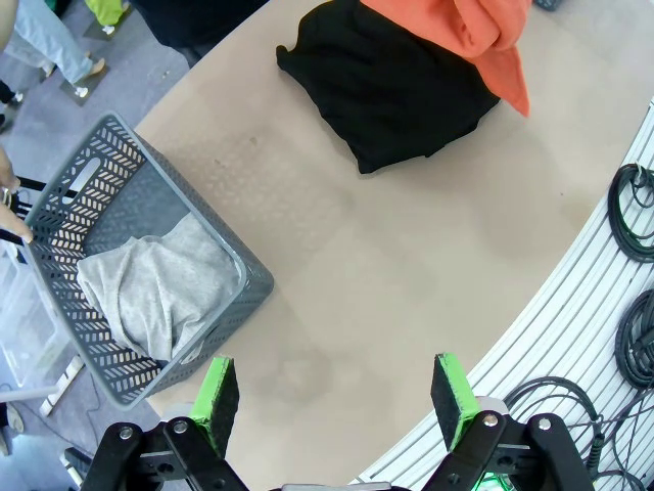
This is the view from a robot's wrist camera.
point 52,386 camera distance = 1403 mm
distance from camera to point 41,368 = 1410 mm
lens-to-point 20,165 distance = 1742 mm
camera-to-point 239,102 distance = 501 mm
depth reading for point 396,128 = 406 mm
point 275,423 depth from viewpoint = 429 mm
